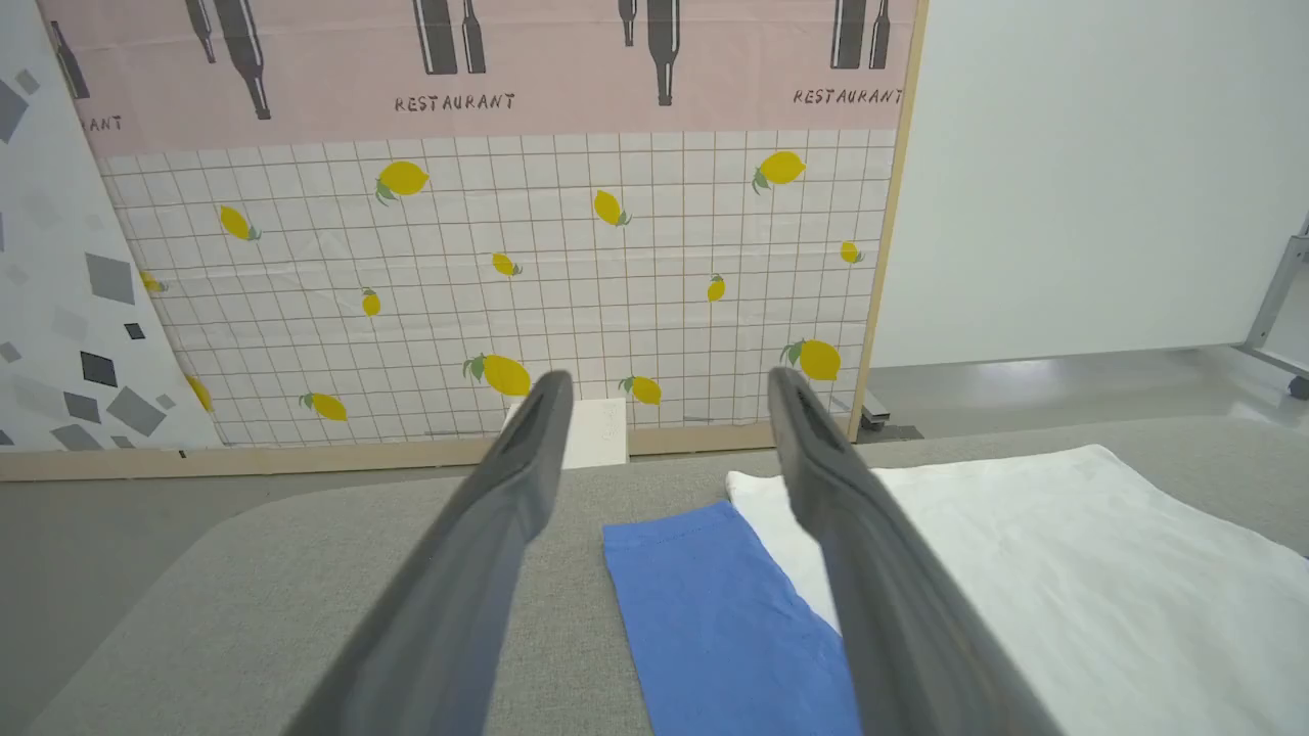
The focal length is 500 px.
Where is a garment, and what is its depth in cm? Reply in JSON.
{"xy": [742, 671], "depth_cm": 27.0}
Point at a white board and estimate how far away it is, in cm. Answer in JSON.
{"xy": [1107, 182], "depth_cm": 101.0}
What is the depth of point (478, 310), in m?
0.87
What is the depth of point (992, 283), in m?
1.09
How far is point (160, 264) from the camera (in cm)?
79.1
